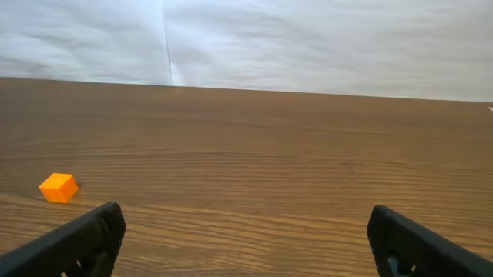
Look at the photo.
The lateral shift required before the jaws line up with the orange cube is 236 mm left.
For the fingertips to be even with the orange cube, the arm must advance 169 mm.
